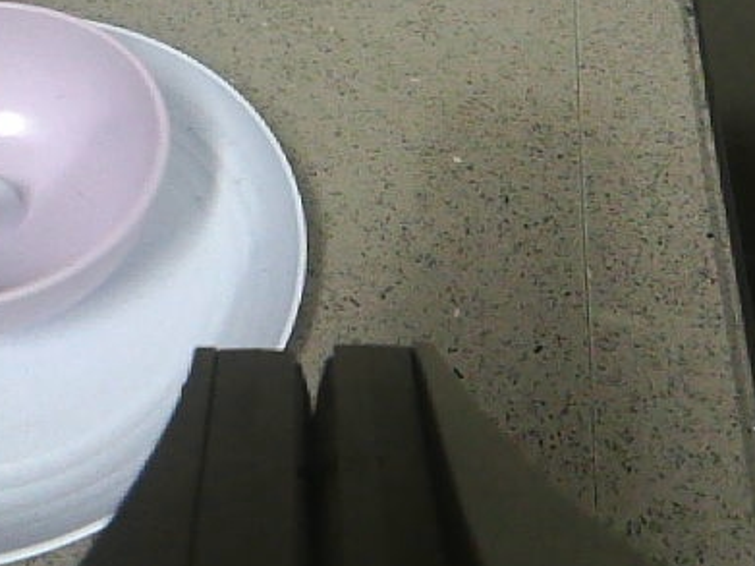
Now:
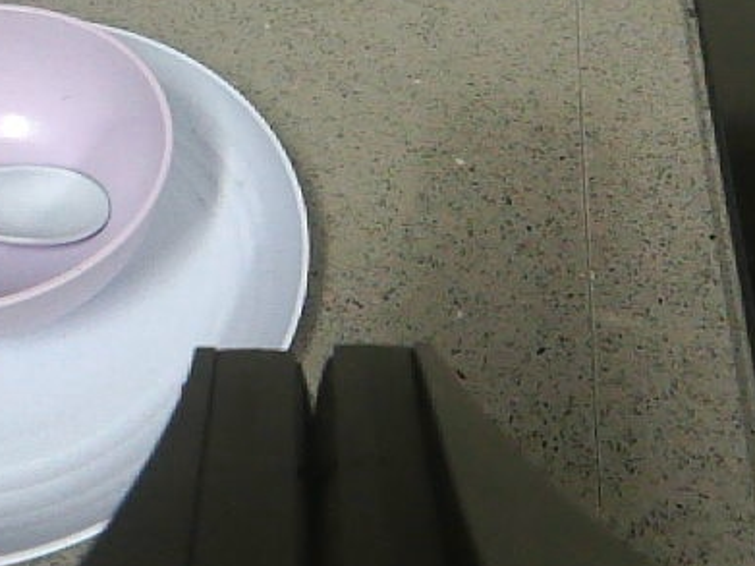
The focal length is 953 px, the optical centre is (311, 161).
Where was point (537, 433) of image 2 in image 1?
[534, 432]
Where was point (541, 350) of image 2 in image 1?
[538, 349]
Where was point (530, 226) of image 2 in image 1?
[527, 225]
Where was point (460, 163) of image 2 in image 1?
[458, 161]
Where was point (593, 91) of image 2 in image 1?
[591, 90]
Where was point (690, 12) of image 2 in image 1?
[688, 10]
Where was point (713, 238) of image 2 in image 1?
[711, 236]
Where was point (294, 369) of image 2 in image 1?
on the gripper
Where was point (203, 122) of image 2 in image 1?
[200, 120]
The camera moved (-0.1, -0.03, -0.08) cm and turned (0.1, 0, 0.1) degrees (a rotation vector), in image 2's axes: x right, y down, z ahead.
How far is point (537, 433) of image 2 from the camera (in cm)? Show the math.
In image 1: (534, 432)
Lens distortion: small
Corrected for the turn = (534, 432) rotated by (-0.1, 0, -0.1) degrees = (535, 433)
Parallax in x = 535 - 537 = -2 px, too small to triangulate
Estimated depth ≈ 33.9 cm
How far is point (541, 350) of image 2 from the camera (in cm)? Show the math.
In image 1: (538, 349)
Lens distortion: small
Corrected for the turn = (538, 349) rotated by (-0.1, 0, -0.1) degrees = (538, 350)
Parallax in x = 538 - 541 = -3 px, too small to triangulate
Estimated depth ≈ 36.1 cm
